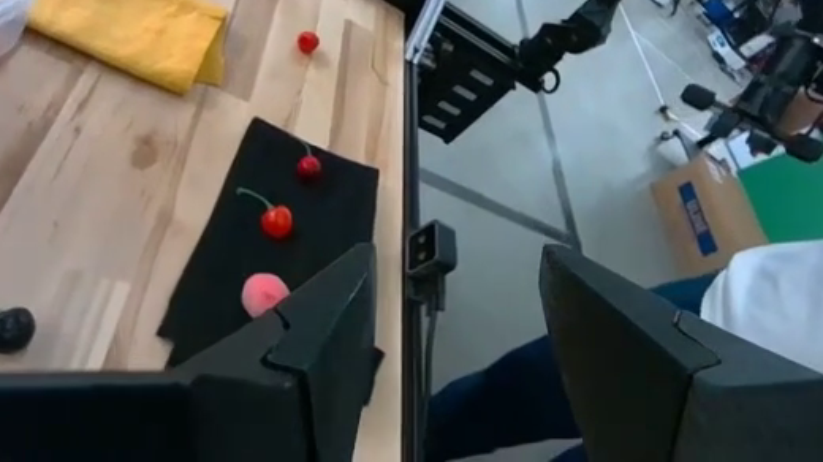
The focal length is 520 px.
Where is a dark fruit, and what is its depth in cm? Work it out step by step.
Pixel: (8, 326)
Opposite edges: (0, 312), (14, 352)
Size in pixels = sqrt((14 - 0)^2 + (352 - 312)^2) = 42 px
Actual size ≈ 2.5 cm
Depth = focal length * actual size / size in pixels = 520 * 2.5 / 42 = 31.0 cm
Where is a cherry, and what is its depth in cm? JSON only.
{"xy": [276, 222], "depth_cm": 42.8}
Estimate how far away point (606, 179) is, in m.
3.04
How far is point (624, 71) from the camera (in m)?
4.27
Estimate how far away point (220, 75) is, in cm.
49.9
